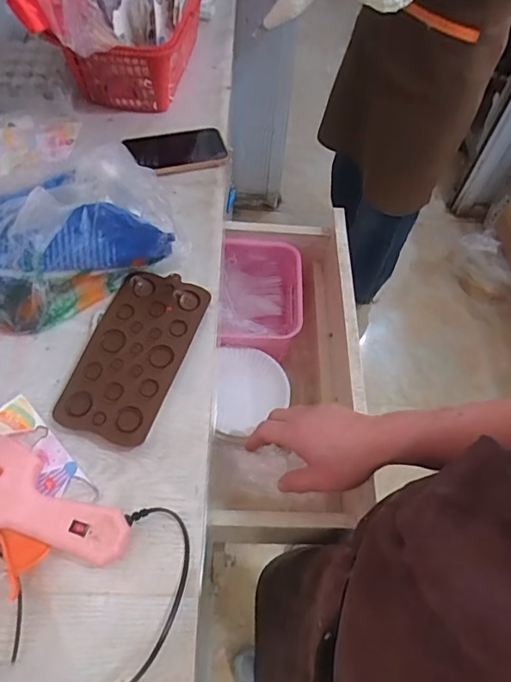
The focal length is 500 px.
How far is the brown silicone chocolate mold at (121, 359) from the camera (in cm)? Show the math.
Edge pixels: (175, 274), (93, 435)
True size ≈ 20.0 cm
Size in the image = √((175 - 93)² + (435 - 274)²) = 181 px
Distance = focal length · true size / size in the image = 500 · 20.0 / 181 = 55.2 cm
